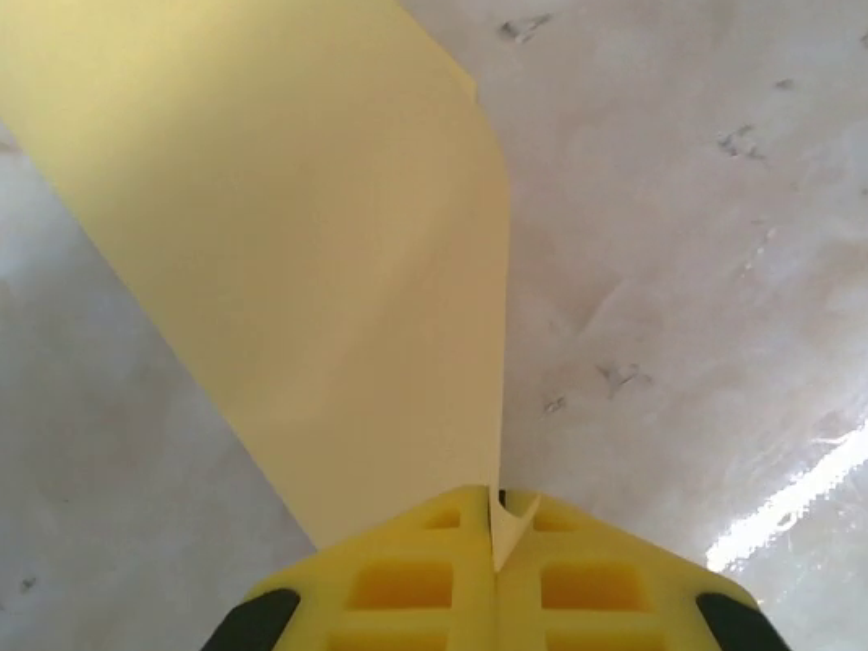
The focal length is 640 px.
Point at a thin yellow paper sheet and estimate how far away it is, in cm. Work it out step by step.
Position in the image: (270, 151)
Opposite edges: (135, 293), (450, 62)
Size in pixels = √((450 - 135)² + (293 - 62)²) = 391 px
Real size ≈ 9.5 cm
Depth = focal length · real size / size in pixels = 640 · 9.5 / 391 = 15.5 cm
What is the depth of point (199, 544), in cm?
15.0
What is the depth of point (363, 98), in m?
0.14
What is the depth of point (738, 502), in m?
0.13
